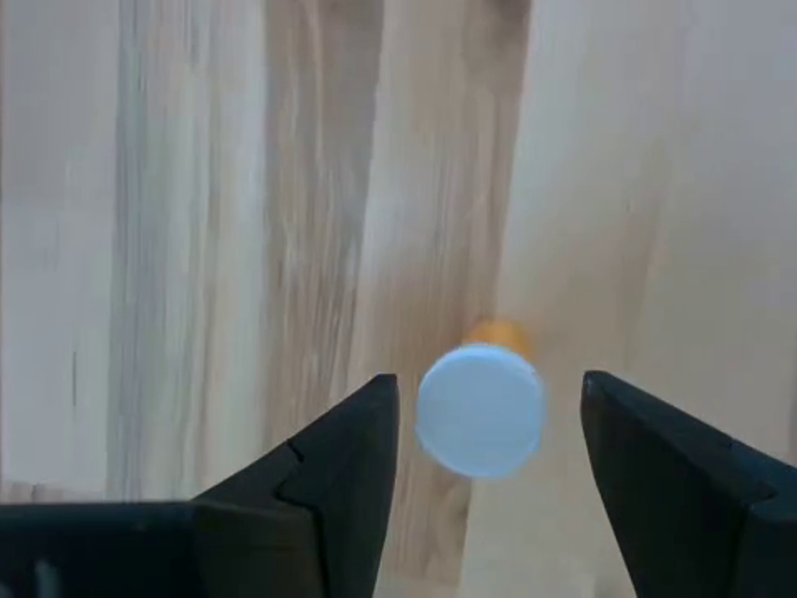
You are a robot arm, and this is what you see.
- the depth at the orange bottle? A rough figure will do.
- The range from the camera to the orange bottle is 4 inches.
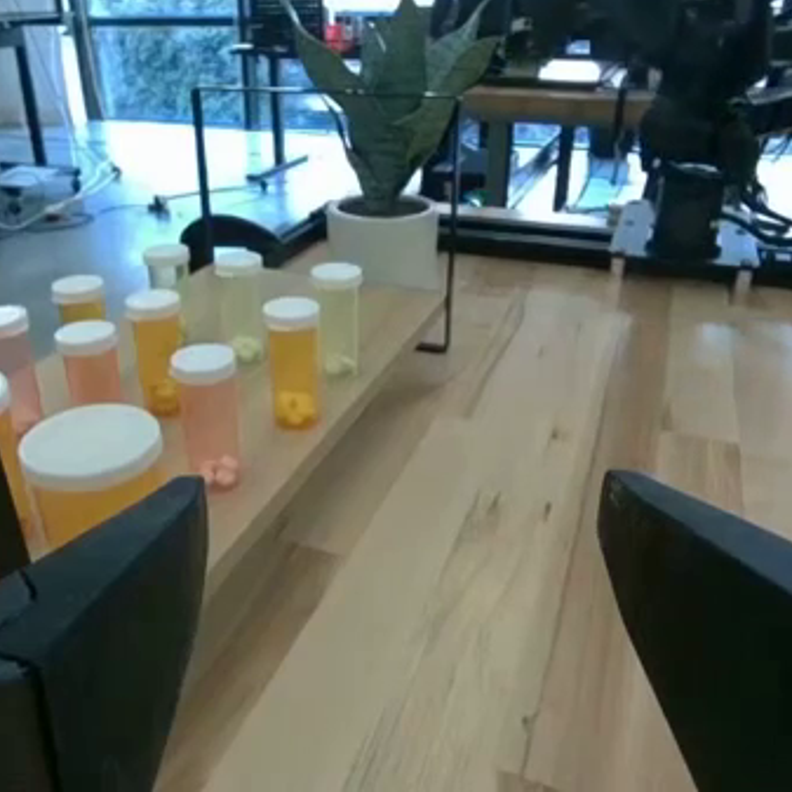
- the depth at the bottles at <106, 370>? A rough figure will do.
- The range from the camera to the bottles at <106, 370> is 13 inches.
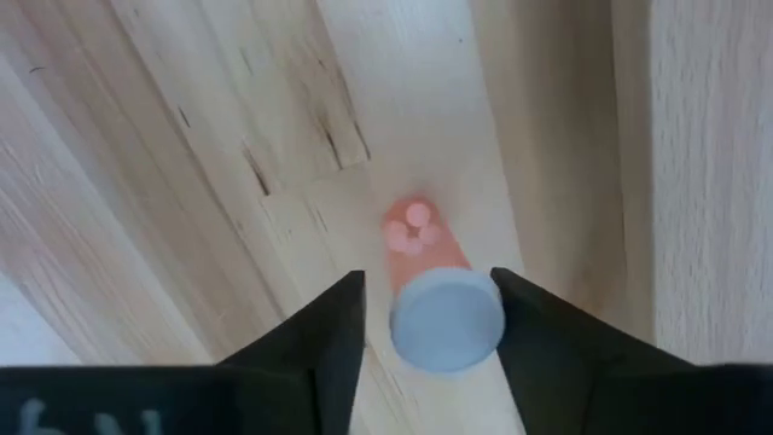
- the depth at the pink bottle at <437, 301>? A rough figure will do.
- The range from the camera to the pink bottle at <437, 301> is 3 inches.
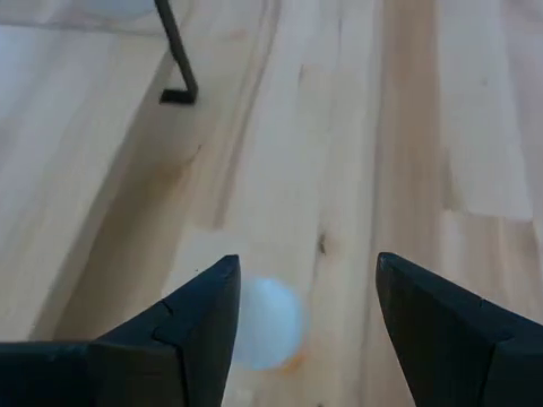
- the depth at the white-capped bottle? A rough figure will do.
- The range from the camera to the white-capped bottle is 7 inches.
